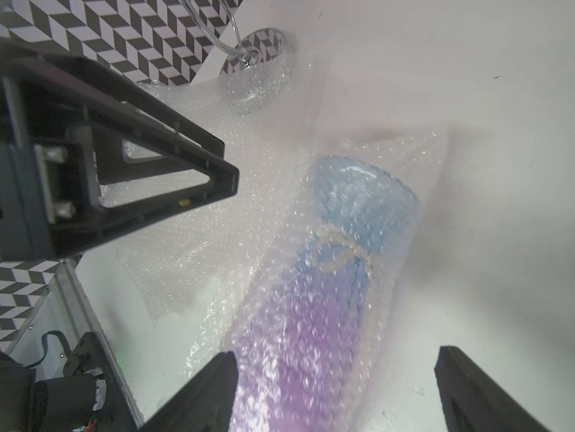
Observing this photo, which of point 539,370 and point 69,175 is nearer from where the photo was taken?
point 69,175

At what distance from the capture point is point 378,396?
19.3cm

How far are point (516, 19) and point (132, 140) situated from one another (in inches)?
14.99

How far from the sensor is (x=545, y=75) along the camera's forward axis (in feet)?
0.68

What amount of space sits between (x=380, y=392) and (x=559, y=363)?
12.7 cm

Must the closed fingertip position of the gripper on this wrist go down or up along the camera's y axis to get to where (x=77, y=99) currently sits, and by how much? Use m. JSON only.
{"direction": "up", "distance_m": 0.093}

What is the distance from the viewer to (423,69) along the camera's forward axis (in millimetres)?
273

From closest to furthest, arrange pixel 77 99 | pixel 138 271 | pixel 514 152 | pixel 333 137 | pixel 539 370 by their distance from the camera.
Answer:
pixel 77 99 < pixel 539 370 < pixel 514 152 < pixel 333 137 < pixel 138 271

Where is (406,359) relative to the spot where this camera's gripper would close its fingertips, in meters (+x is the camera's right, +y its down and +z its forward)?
(0.085, 0.059, 0.099)

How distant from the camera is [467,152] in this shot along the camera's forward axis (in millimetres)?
217

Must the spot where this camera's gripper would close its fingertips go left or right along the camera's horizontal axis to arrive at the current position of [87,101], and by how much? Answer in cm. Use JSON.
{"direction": "left", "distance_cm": 8.9}

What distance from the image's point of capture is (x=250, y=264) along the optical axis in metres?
0.30

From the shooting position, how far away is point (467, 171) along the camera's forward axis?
8.30 inches

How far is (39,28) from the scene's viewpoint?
438 millimetres

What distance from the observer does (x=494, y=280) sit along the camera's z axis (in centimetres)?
17.7

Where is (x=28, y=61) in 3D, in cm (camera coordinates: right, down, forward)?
(-8.7, -4.9, 9.3)

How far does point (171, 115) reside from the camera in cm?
16.9

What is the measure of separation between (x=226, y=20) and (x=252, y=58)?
211 mm

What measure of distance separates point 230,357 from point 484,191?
0.771 ft

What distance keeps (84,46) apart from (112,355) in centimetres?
48.7

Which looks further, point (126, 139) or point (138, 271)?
point (138, 271)

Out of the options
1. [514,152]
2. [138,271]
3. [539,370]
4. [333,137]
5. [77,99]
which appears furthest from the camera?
[138,271]

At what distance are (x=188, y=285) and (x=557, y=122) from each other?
43.0cm

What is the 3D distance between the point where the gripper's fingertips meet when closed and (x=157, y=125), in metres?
0.12

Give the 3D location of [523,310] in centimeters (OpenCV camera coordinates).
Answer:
(17.9, 6.7, 16.3)

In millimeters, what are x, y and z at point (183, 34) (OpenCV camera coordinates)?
(-222, -366, 560)

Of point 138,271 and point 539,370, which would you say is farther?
point 138,271
